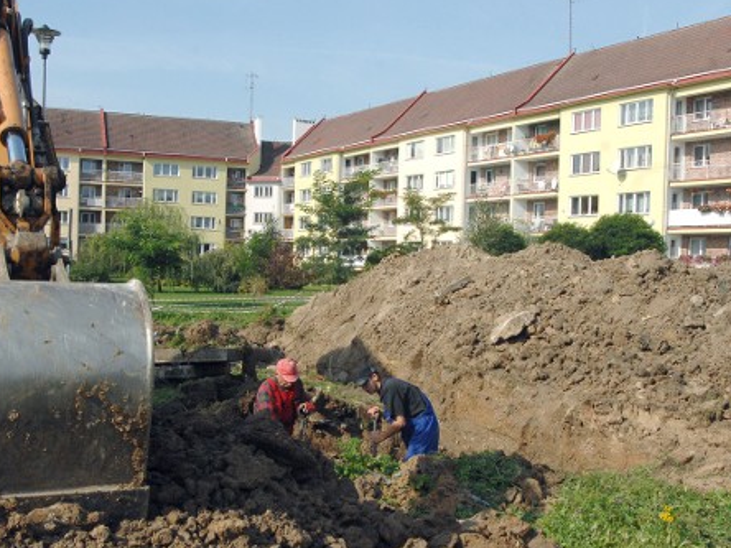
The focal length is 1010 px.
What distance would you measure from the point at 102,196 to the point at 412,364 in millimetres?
62007

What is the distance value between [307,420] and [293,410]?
4.02ft

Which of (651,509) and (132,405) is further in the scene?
(651,509)

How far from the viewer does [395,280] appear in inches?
704

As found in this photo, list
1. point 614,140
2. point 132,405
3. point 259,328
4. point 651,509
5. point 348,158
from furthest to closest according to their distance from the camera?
point 348,158 > point 614,140 > point 259,328 > point 651,509 > point 132,405

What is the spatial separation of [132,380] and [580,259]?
11.8 meters

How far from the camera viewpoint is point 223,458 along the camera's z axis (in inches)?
215

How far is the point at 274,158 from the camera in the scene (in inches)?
3034

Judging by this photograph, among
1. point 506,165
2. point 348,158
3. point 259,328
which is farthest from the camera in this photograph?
point 348,158

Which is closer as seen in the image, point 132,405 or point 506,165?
point 132,405

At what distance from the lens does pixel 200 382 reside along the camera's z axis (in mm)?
10942

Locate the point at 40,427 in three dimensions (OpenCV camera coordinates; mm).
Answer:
(-1457, 687, 4564)

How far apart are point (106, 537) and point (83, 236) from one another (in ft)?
237

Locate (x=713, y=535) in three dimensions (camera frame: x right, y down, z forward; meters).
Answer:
(2.67, 2.00, 7.65)

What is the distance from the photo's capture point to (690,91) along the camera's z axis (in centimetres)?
4040

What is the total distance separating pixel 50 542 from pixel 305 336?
1369cm

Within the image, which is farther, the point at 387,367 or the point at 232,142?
the point at 232,142

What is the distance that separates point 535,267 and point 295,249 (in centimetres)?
3591

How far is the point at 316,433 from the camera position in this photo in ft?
32.5

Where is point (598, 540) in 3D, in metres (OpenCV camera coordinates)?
(1.69, 1.94, 7.29)

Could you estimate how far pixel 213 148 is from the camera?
246 ft

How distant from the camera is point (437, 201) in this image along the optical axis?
48.6 m

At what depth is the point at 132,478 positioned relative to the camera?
15.7ft
